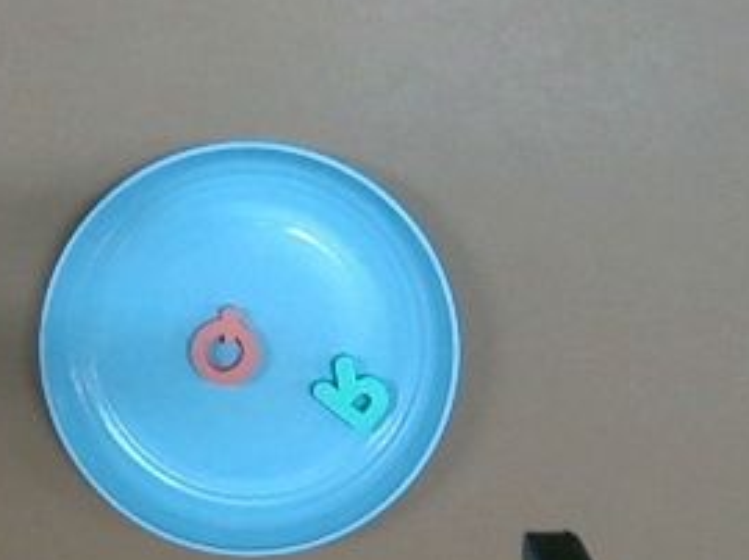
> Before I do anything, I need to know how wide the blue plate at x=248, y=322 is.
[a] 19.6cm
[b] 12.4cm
a
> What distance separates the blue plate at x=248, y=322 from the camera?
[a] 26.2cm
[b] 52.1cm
b
